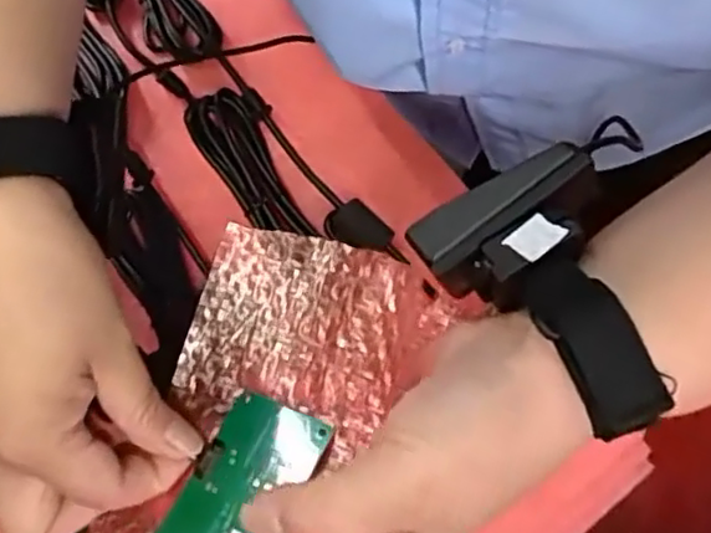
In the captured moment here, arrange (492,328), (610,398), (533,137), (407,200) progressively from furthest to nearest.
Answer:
(533,137)
(407,200)
(492,328)
(610,398)

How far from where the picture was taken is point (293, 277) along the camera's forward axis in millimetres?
333

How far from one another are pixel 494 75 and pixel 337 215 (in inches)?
4.40

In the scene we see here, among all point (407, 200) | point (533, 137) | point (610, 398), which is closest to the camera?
point (610, 398)

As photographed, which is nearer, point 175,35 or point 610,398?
point 610,398

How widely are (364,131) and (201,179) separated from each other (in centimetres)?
9.6

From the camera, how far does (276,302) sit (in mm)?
332

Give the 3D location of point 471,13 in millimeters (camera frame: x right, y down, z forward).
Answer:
(41, -91, 265)

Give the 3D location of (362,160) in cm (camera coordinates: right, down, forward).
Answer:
(0.3, -6.0, 41.9)

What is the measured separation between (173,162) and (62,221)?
0.154m

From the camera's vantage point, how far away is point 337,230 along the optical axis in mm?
394

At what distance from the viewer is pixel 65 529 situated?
29.5 centimetres

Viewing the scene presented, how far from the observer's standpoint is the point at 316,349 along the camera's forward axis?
0.319m

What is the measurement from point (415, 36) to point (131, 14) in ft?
0.763

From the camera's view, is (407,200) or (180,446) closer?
(180,446)

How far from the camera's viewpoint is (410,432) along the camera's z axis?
25.1cm

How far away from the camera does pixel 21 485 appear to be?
0.926ft

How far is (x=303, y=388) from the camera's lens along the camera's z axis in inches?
12.42

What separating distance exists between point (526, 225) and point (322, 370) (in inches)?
3.98

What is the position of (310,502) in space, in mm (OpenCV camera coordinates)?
(-15, 70, 245)

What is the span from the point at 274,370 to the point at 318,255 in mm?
52

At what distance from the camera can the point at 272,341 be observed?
328 millimetres

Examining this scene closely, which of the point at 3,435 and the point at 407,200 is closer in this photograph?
the point at 3,435
